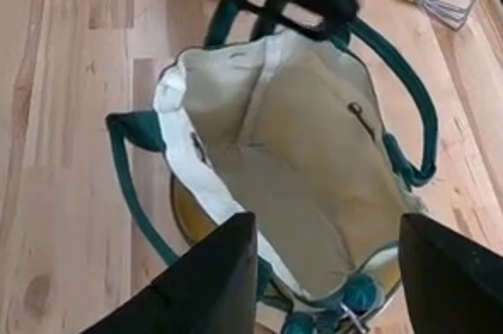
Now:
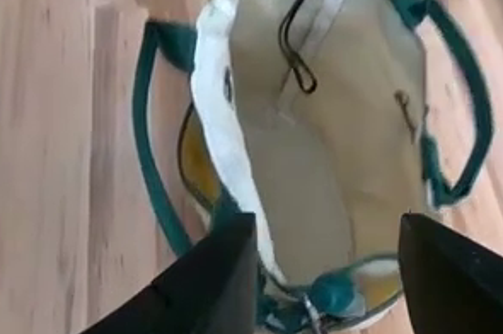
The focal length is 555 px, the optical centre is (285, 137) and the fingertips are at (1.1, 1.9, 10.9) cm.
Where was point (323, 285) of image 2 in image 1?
[352, 288]
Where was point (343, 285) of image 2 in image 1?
[366, 284]
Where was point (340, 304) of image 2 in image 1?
[368, 301]
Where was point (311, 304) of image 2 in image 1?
[347, 308]
